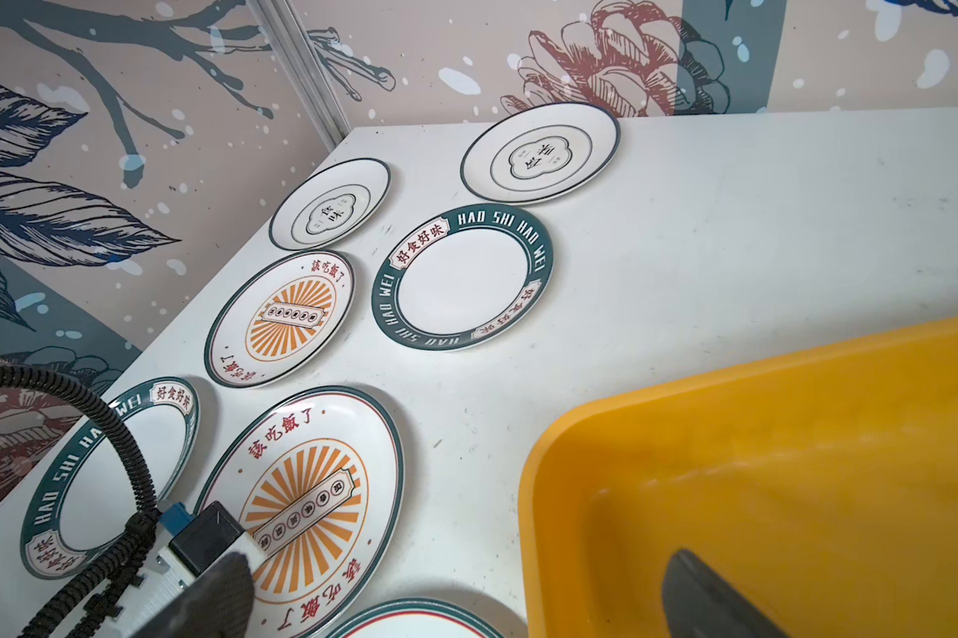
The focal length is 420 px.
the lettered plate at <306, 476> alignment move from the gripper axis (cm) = left 12.5, down 16.0
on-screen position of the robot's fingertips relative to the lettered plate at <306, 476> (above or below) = below
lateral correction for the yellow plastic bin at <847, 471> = right
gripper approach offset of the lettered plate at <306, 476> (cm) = 19.1
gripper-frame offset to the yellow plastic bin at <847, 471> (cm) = right 21.2, down 7.6, forward 11.1
